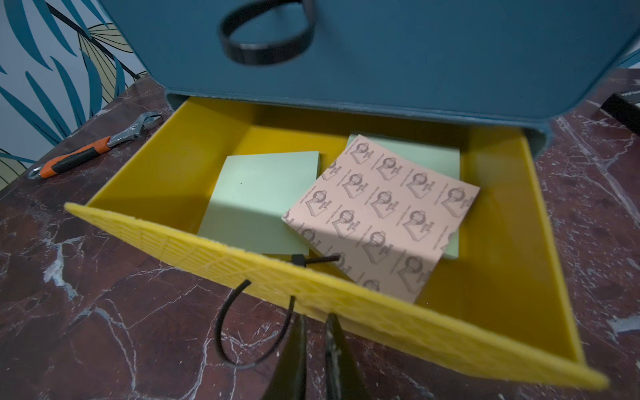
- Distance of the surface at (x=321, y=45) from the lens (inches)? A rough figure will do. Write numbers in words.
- Three inches
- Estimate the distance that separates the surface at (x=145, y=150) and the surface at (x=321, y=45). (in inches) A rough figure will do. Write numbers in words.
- Four inches
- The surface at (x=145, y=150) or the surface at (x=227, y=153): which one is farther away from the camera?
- The surface at (x=227, y=153)
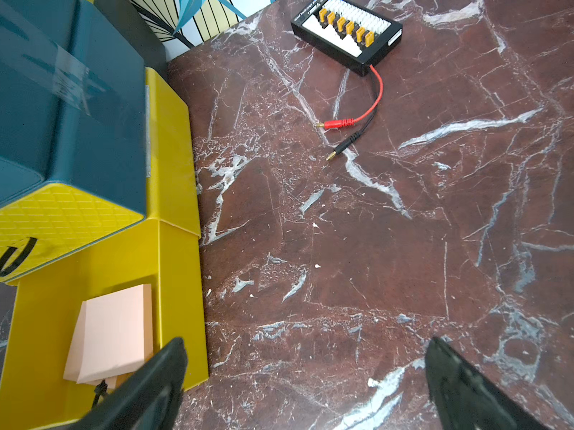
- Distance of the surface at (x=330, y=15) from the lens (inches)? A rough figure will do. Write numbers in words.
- Twelve inches
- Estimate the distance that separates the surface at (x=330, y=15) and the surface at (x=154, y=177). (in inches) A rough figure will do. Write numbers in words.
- Twelve inches
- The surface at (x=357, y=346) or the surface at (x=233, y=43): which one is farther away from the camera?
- The surface at (x=233, y=43)
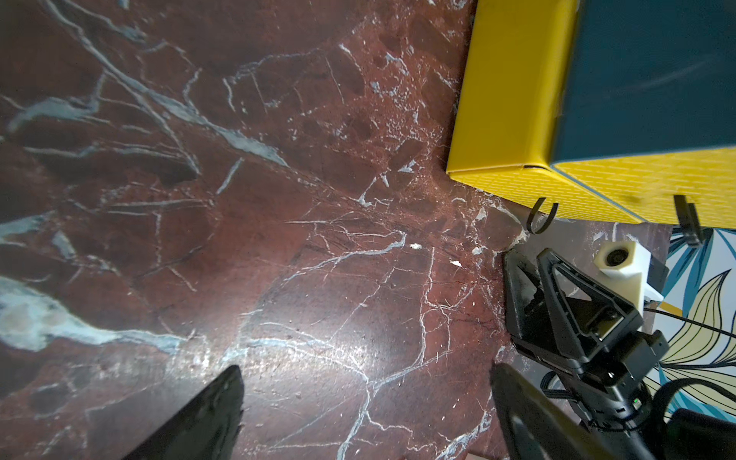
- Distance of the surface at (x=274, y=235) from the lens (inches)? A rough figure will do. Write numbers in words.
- Six inches
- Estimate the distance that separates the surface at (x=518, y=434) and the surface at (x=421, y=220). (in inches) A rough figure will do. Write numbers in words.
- Five inches
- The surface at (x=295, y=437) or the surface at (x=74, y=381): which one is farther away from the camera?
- The surface at (x=295, y=437)
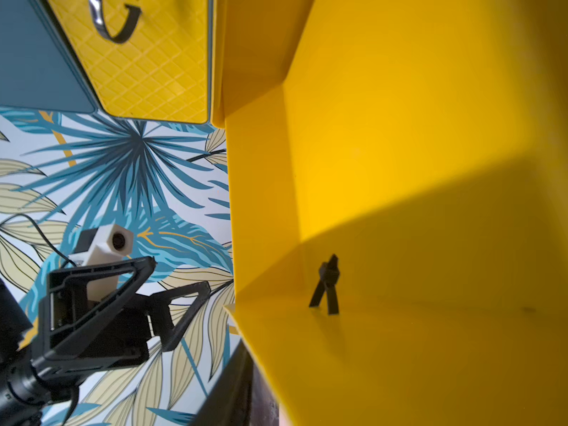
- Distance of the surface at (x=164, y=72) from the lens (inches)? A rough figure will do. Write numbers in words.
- Six inches
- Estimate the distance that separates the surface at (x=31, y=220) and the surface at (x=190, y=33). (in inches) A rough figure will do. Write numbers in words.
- Twenty-seven inches
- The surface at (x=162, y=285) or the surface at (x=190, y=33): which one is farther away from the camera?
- The surface at (x=162, y=285)
